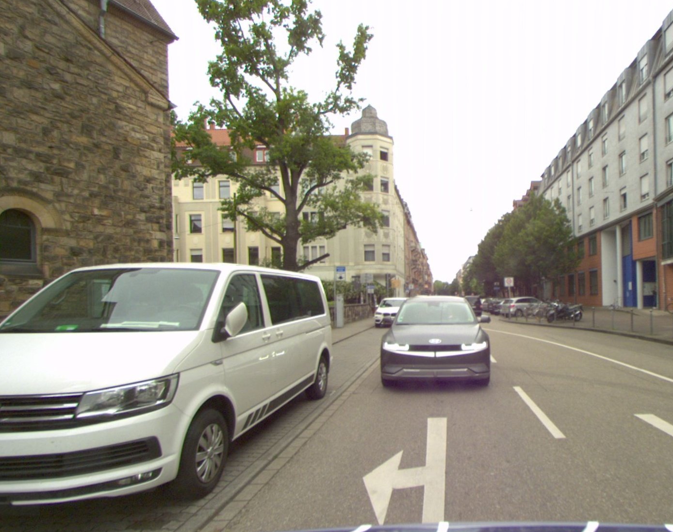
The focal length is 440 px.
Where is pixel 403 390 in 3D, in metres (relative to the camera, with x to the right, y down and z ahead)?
(1.27, 2.27, 7.84)

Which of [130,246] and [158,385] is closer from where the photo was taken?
[158,385]

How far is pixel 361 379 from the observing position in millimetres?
9109

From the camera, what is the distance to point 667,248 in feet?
75.4

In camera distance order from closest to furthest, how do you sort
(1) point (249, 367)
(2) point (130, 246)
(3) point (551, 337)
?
(1) point (249, 367) → (2) point (130, 246) → (3) point (551, 337)

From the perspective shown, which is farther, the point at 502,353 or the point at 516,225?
the point at 516,225

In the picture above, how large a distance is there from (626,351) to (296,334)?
10.8 meters

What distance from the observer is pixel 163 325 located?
17.4ft

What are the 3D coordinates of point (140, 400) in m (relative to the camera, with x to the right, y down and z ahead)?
(-1.22, 0.90, 3.26)

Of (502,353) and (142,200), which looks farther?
(142,200)

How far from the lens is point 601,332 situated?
56.5 feet

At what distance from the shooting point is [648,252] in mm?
26224

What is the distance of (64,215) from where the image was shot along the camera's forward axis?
38.6 feet

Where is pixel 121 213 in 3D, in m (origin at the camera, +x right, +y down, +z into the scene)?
(-4.99, -1.21, 12.68)

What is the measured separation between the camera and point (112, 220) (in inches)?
492

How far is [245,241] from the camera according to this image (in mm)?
49876

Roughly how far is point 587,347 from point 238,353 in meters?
12.3

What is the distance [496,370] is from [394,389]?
3591 mm

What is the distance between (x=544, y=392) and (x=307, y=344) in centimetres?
408

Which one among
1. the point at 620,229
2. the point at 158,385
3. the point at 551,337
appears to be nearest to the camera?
the point at 158,385

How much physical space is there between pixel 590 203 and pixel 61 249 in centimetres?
4019

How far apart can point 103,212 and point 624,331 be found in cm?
1839

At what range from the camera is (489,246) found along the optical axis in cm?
6087
